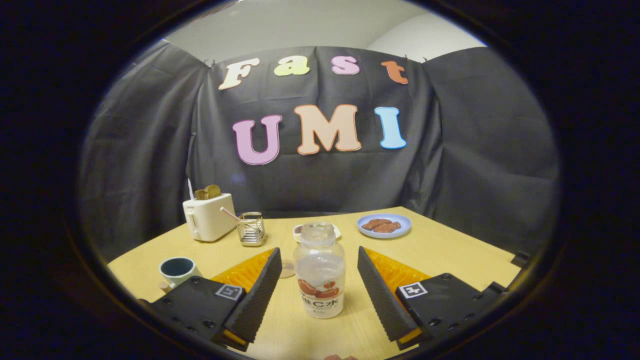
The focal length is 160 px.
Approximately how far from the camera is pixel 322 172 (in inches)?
34.46

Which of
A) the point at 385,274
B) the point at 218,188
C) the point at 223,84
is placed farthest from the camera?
the point at 223,84

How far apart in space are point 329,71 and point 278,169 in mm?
798

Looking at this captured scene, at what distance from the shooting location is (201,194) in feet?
1.65

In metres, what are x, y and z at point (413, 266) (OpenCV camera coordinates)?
(0.214, 0.222, 0.306)

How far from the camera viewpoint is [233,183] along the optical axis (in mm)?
886

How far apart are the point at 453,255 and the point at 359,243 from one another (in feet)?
0.96

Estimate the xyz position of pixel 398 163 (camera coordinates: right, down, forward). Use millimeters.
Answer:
(420, -150, 857)

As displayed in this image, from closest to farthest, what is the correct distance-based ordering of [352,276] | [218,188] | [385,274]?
[385,274] < [352,276] < [218,188]

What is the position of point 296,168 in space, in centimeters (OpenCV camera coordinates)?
(-14.8, -11.2, 87.0)

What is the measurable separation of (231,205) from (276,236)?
0.26m

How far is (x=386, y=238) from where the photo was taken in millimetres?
473

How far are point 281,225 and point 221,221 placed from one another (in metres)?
0.25

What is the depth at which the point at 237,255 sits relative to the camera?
0.39m

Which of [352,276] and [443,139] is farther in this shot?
[443,139]

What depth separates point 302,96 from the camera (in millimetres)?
818

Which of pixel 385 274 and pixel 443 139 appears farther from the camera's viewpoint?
pixel 443 139

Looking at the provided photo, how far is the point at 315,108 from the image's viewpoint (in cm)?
82.7

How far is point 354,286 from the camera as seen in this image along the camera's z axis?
27.3 cm

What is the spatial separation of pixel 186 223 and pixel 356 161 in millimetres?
1014

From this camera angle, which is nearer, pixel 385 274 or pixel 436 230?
pixel 385 274

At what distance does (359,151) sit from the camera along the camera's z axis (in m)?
0.86

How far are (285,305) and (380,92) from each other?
3.892 feet
